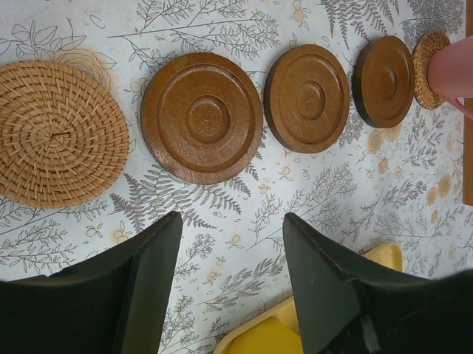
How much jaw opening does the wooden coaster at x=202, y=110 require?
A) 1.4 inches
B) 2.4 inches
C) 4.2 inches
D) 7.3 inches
C
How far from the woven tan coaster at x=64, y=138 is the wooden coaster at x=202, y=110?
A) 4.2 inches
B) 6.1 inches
A
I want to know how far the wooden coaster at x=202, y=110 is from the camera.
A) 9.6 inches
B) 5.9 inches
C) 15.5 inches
A
